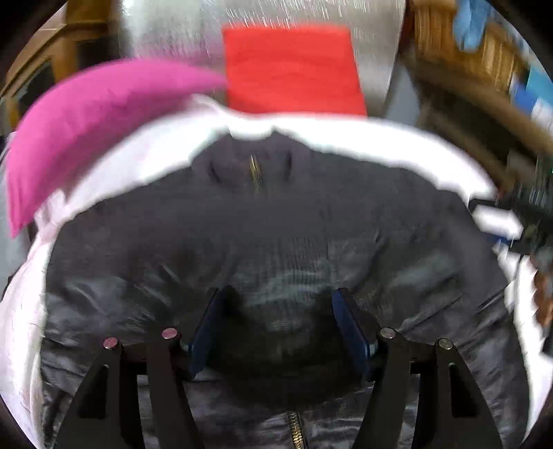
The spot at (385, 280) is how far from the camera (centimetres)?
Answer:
approximately 14.2 cm
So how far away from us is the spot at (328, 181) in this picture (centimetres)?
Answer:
approximately 22.5 cm
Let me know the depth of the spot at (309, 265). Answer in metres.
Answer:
approximately 0.150 m
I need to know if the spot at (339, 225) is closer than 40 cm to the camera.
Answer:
yes
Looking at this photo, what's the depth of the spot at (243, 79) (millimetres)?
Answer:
approximately 410 mm
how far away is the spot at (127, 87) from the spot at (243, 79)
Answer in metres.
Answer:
approximately 0.332 m
